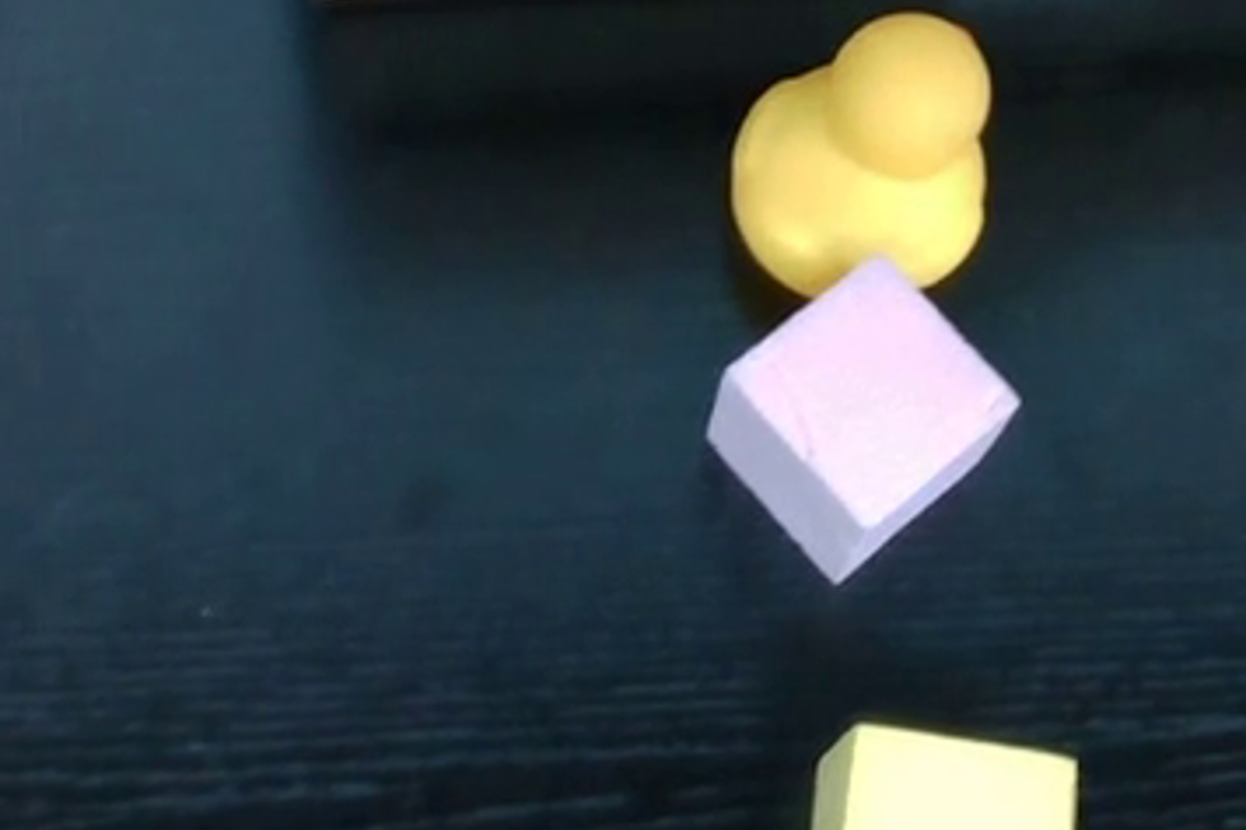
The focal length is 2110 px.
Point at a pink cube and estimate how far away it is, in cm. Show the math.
Location: (862, 411)
Edge pixels: (756, 500), (953, 326)
Size in the image = √((953 − 756)² + (500 − 326)²) = 263 px
True size ≈ 4.8 cm
Distance from the camera = focal length × true size ÷ size in the image = 2110 × 4.8 ÷ 263 = 38.5 cm
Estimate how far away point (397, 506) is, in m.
0.376
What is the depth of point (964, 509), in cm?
38.9
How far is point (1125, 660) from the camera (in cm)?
38.1
